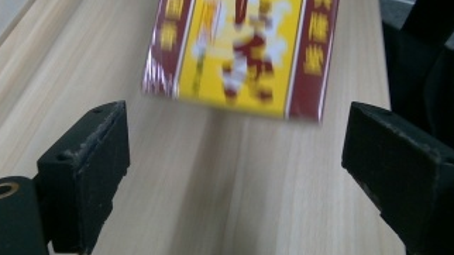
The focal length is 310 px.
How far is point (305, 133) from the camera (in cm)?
17.1
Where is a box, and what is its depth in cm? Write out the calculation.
Location: (241, 44)
Edge pixels: (160, 2), (333, 27)
Size in the image = √((333 − 160)² + (27 − 2)²) = 175 px
True size ≈ 5.8 cm
Distance = focal length × true size ÷ size in the image = 310 × 5.8 ÷ 175 = 10.3 cm
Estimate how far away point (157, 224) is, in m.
0.139
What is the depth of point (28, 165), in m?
0.147
